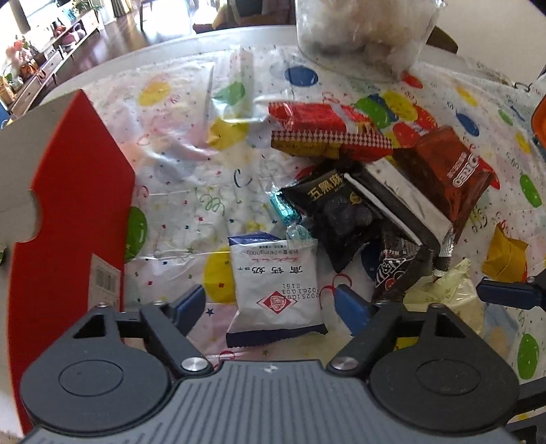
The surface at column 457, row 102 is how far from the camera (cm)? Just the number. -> 28
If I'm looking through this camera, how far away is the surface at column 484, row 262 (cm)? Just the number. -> 18
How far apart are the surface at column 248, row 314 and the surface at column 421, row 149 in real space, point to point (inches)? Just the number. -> 8
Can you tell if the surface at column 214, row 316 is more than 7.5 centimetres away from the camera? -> yep
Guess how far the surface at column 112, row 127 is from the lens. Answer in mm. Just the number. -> 249
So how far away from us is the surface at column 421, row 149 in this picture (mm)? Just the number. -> 188
